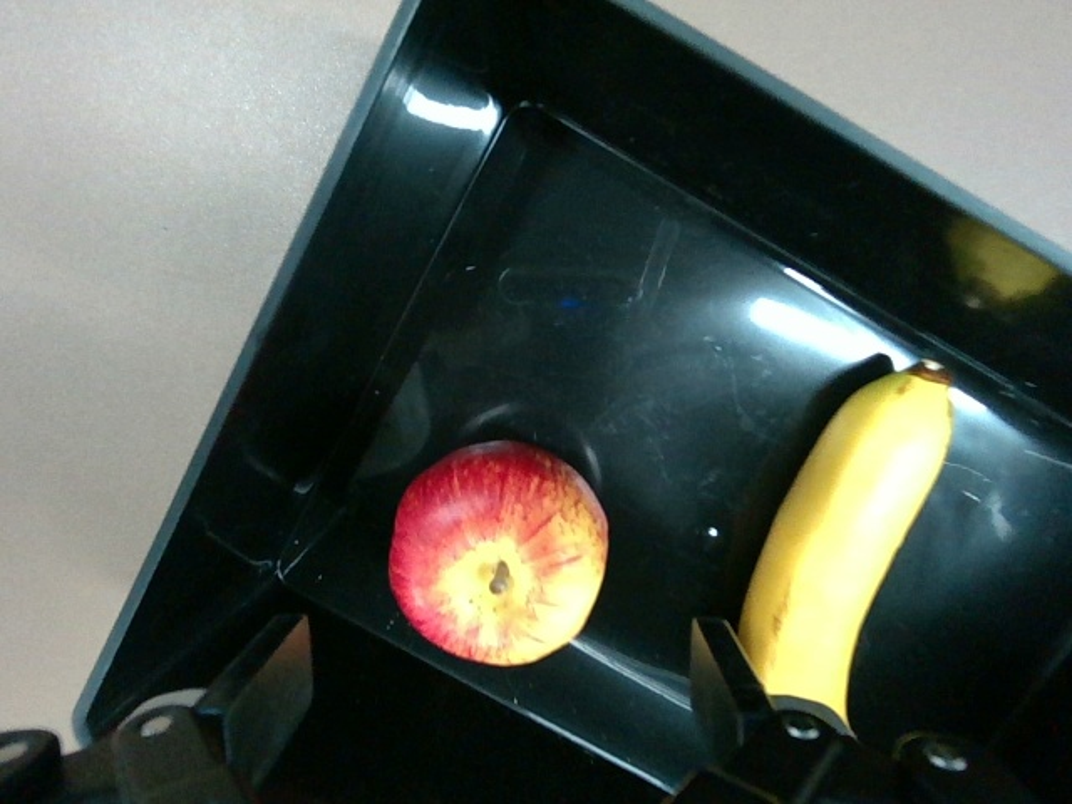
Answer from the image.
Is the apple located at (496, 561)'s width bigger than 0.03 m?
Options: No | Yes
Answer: Yes
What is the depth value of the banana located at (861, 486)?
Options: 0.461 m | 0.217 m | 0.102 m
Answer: 0.217 m
